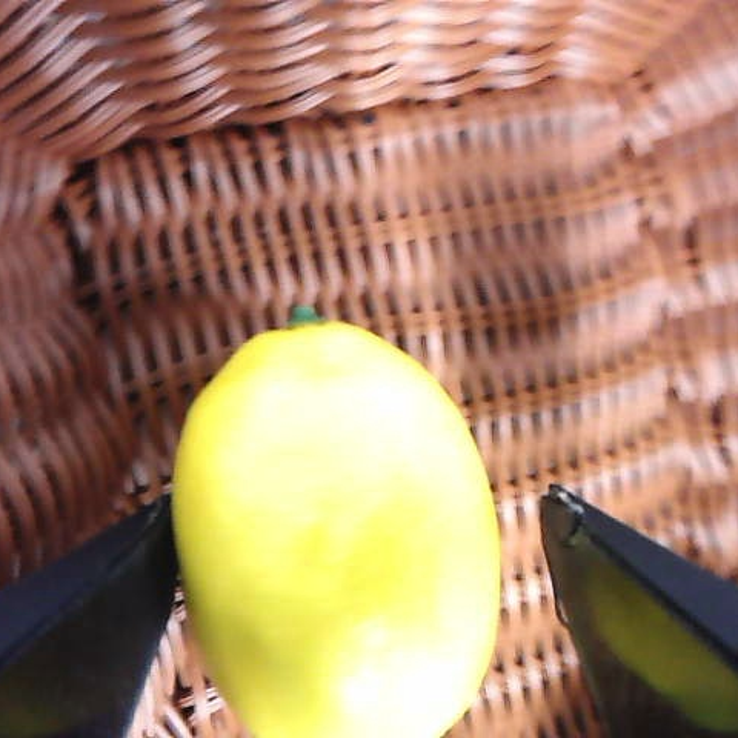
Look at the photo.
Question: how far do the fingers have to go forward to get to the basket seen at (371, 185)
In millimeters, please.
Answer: 53 mm.

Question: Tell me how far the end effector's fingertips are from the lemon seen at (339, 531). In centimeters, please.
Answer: 2.7 cm.

